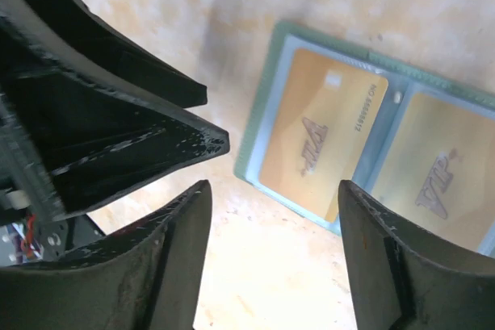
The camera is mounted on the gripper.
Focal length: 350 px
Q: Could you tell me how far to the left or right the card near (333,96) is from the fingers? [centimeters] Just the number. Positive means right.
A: +3.0
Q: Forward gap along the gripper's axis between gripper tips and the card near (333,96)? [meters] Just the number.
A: 0.056
